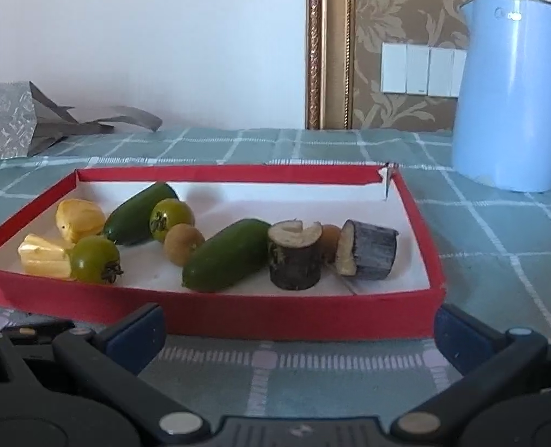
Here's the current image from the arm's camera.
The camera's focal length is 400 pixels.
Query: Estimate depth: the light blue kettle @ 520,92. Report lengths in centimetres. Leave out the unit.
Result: 37.7
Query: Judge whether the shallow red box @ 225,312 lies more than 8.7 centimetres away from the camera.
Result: yes
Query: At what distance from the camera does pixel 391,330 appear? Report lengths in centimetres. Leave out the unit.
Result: 20.4
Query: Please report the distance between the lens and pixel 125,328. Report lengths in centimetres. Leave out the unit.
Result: 10.4
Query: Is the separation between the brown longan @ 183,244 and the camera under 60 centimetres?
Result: yes
